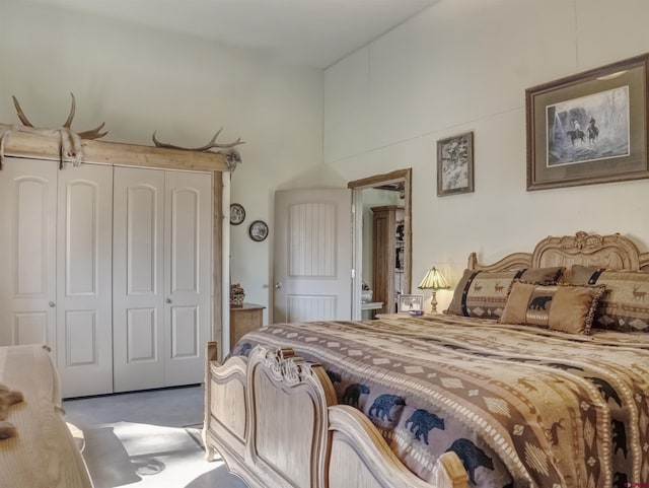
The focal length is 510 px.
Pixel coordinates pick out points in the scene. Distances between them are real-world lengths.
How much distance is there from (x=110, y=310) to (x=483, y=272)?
3.05m

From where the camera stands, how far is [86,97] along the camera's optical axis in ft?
15.6

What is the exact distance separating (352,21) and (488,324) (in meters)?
3.34

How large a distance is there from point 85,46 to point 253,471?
4.21 m

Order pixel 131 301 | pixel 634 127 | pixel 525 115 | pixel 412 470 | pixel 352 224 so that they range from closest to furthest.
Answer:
1. pixel 412 470
2. pixel 634 127
3. pixel 525 115
4. pixel 131 301
5. pixel 352 224

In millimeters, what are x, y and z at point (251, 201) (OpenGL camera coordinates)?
(-802, 471, -5621)

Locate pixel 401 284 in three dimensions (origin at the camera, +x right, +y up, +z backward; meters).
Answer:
(1.11, -0.59, -7.34)

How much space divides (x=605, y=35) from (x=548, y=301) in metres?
1.77

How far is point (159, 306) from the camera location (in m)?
4.52

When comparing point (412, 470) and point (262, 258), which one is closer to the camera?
point (412, 470)

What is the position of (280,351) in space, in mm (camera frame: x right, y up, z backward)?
(-185, -451, -2133)

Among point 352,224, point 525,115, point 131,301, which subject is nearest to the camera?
point 525,115

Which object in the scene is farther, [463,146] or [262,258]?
[262,258]

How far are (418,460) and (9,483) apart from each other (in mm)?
1042

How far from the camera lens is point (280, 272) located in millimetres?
5703

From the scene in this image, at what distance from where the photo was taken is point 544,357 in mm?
1884

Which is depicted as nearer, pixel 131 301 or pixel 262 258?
pixel 131 301

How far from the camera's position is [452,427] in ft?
4.53

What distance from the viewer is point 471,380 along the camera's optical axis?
154cm

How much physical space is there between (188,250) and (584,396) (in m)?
3.75

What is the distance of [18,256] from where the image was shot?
13.2 feet

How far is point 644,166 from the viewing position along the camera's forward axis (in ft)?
9.71

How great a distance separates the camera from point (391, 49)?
505cm
